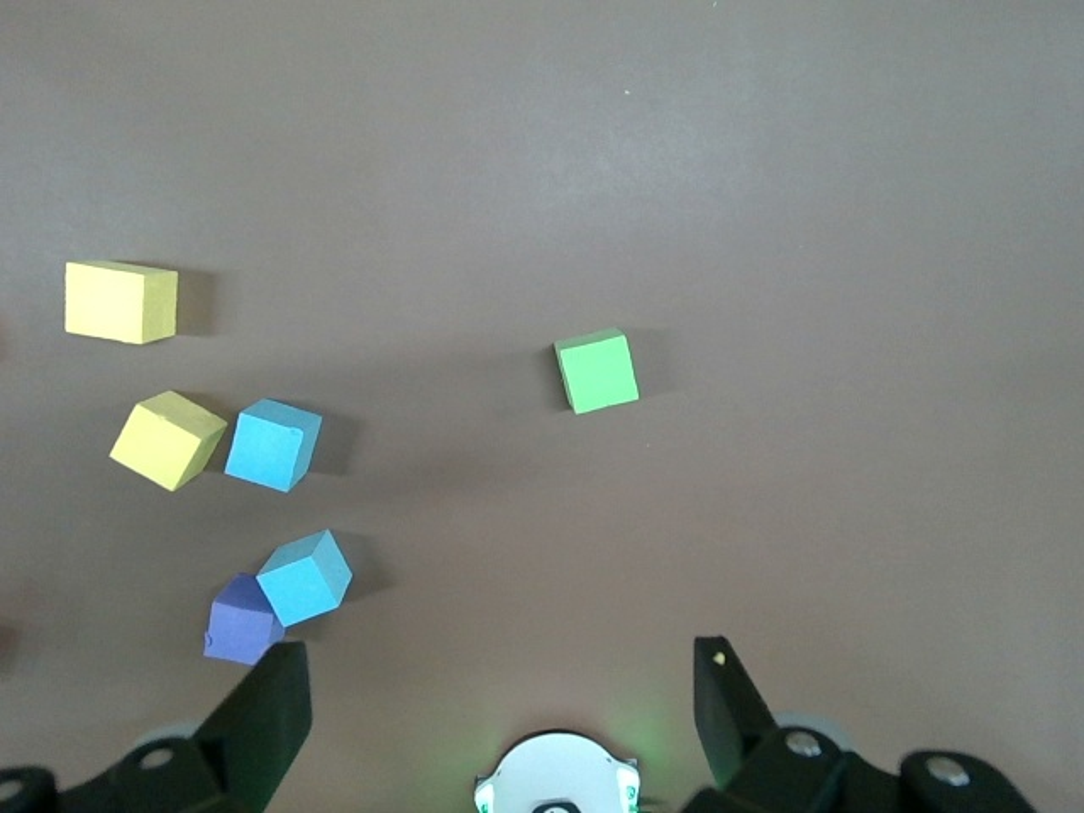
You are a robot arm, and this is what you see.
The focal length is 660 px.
> Is more or less of the purple block located at [243, 627] found on the photo's left half than on its right half?
1: less
2: more
2
> On which side should I place a label so it stays clear of the purple block located at [243, 627], right or left?
1: right
2: left
1
> To swap the places of the yellow block located at [114, 300] and the teal block located at [597, 359], which way in the image must the yellow block located at [114, 300] move, left or right?
1: right
2: left
1
> Sorting the teal block located at [597, 359] and the yellow block located at [114, 300] by pixel x in ascending order, which comes first, the yellow block located at [114, 300] or the teal block located at [597, 359]?
1: the teal block
2: the yellow block
2
